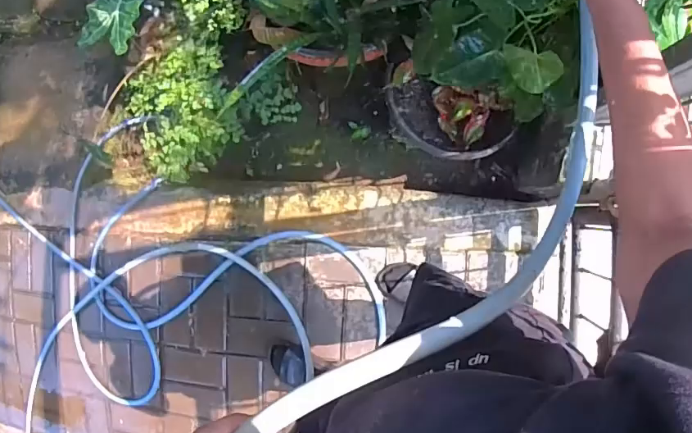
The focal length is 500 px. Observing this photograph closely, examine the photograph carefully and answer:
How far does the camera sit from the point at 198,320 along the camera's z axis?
1.31 metres

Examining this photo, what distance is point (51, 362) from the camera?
1368mm

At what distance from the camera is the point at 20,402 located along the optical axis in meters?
1.39

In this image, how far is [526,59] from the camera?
65.0cm

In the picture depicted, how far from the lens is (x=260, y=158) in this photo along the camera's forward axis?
55.04 inches

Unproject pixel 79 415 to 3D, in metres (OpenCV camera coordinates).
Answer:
(-0.882, 0.606, 1.367)

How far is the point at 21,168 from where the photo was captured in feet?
4.61

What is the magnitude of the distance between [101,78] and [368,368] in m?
1.41

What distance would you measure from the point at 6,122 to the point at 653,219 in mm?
1772

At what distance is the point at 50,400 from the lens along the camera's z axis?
1376 mm

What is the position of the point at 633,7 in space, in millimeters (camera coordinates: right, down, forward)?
(214, -170, 319)

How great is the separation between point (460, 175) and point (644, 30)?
100.5 cm

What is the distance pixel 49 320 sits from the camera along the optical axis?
137.3cm

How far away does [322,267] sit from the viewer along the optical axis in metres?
1.26

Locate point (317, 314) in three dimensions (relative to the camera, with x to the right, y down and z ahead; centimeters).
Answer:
(-7.4, 25.2, 128.1)
